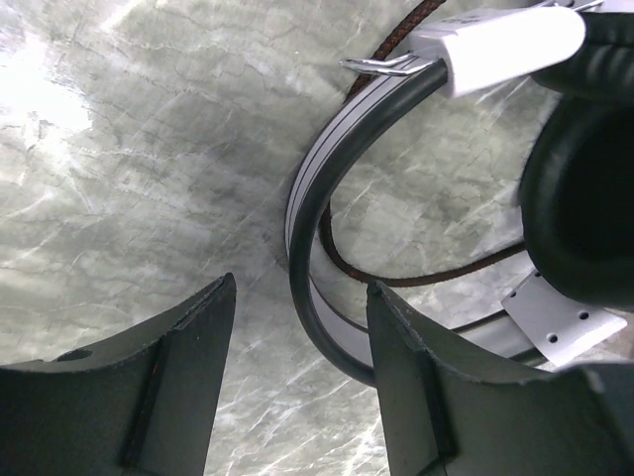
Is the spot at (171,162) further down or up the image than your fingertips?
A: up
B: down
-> A
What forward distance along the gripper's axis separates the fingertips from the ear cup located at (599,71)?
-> 1.1 in
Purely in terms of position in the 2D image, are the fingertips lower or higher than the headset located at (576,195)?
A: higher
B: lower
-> B
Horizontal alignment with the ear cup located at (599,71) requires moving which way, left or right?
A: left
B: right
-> B
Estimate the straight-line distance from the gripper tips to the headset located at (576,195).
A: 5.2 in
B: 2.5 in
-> A
